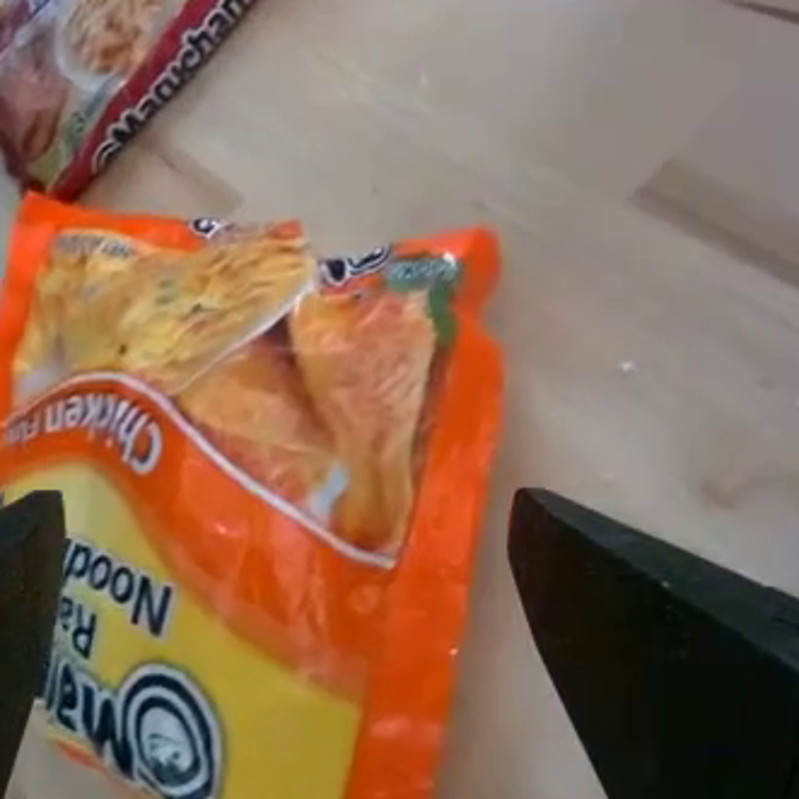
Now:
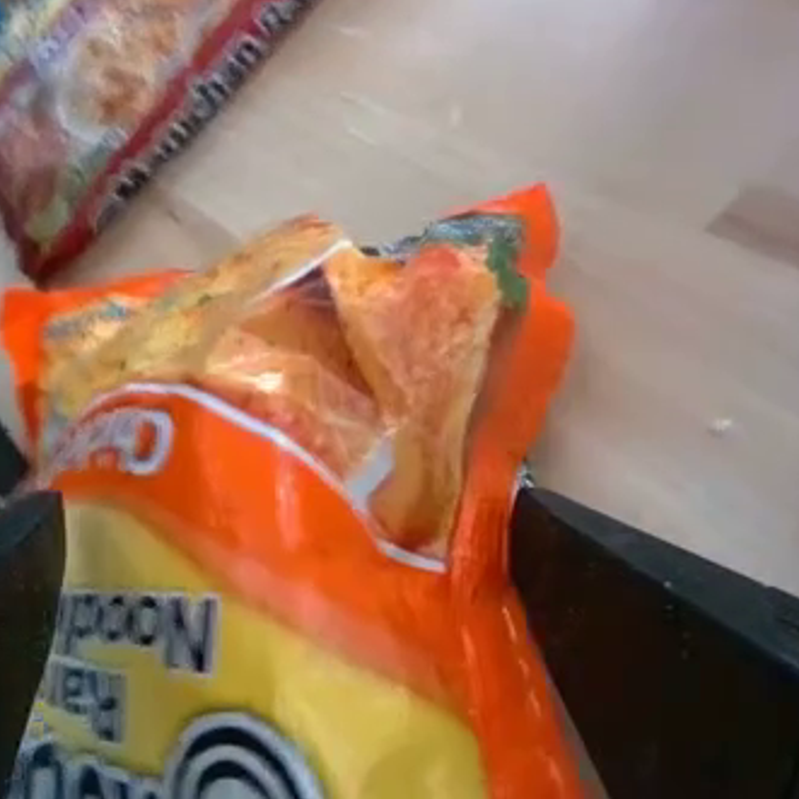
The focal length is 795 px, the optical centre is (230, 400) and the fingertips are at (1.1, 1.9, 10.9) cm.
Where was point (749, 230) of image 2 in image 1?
[664, 203]
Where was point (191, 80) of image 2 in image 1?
[183, 31]
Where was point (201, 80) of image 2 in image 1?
[192, 31]
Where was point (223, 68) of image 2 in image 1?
[211, 19]
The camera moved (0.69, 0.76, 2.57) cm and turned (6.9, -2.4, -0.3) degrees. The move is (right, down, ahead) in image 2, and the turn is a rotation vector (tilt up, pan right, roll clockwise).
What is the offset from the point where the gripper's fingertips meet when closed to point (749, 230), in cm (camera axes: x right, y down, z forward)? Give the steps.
In image 1: (664, 203)
Lens distortion: small
Corrected for the turn = (664, 203) rotated by (-6.9, 2.4, 0.3) degrees = (699, 301)
Parallax in y = 301 - 230 = 71 px
Pixels from centre = 301 - 400 = -99 px
Depth = (focal length · move down - pixels from centre · move ahead) / parallax = (795 · 0.76 - (-99) · 2.57) / 71 = (604.2 - (-254.43)) / 71 = 858.63 / 71 = 12.1 cm
Right of the camera = (x - centre x) · depth / focal length = (749 - 230) · 12.1 / 795 = 7.9 cm
Down from the camera = (y - centre y) · depth / focal length = (230 - 400) · 12.1 / 795 = -2.6 cm
From the fingertips = (right, down, depth) - fingertips = (7.9, -2.6, 12.1) - (1.1, 1.9, 10.9) = (6.8, -4.5, 1.2) cm
Between the fingers? no
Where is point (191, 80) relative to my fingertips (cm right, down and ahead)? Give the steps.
In image 1: (183, 31)
Lens distortion: small
Corrected for the turn = (183, 31) rotated by (-6.9, 2.4, 0.3) degrees = (219, 142)
Parallax in y = 142 - 80 = 62 px
Pixels from centre = 142 - 400 = -258 px
Depth = (focal length · move down - pixels from centre · move ahead) / parallax = (795 · 0.76 - (-258) · 2.57) / 62 = (604.2 - (-663.06)) / 62 = 1267.26 / 62 = 20.4 cm
Right of the camera = (x - centre x) · depth / focal length = (191 - 230) · 20.4 / 795 = -1.0 cm
Down from the camera = (y - centre y) · depth / focal length = (80 - 400) · 20.4 / 795 = -8.2 cm
From the fingertips = (right, down, depth) - fingertips = (-1.0, -8.2, 20.4) - (1.1, 1.9, 10.9) = (-2.1, -10.1, 9.5) cm
Between the fingers? no
